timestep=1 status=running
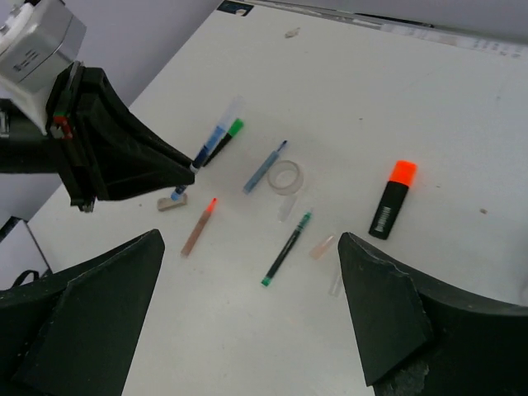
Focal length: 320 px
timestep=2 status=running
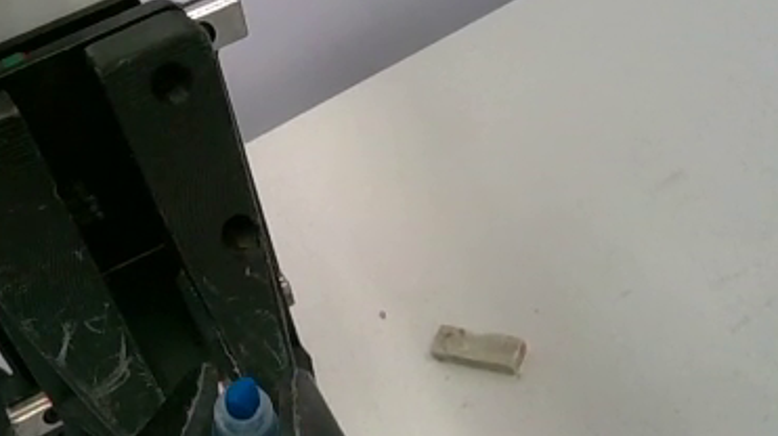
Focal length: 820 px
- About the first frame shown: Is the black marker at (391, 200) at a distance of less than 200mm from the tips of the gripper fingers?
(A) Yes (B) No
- (B)
